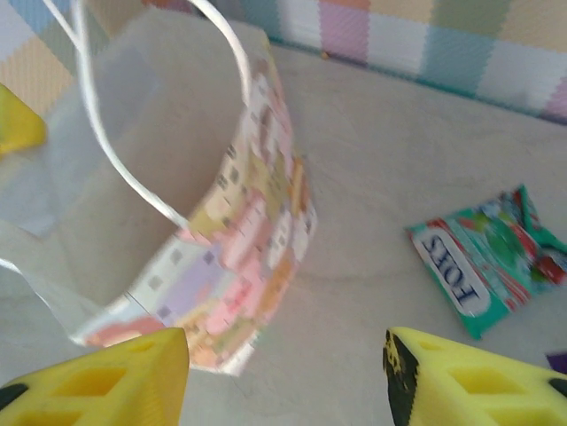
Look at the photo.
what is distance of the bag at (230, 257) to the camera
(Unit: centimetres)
21.2 centimetres
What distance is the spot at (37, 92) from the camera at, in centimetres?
51.9 centimetres
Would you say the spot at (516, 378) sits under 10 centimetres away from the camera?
yes
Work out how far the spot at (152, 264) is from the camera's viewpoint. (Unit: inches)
6.1 inches
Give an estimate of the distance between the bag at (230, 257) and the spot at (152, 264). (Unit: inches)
2.5 inches
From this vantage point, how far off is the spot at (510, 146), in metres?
0.447 metres
